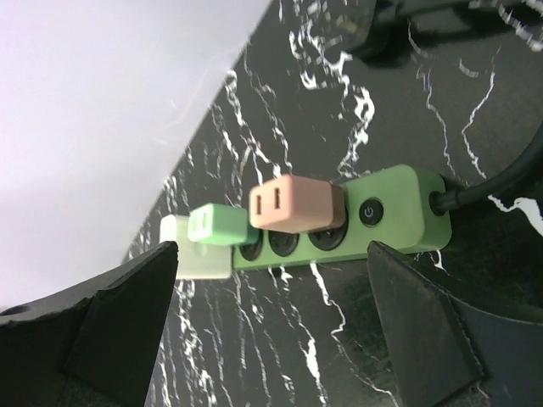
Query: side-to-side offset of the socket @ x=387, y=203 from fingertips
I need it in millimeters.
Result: Close to 64 mm to the right.
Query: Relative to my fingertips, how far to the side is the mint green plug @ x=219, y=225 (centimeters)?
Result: Something like 3.9 cm to the left.
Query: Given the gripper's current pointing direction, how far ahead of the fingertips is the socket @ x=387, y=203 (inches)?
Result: Approximately 1.5 in.
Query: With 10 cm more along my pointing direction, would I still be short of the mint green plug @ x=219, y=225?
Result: No.
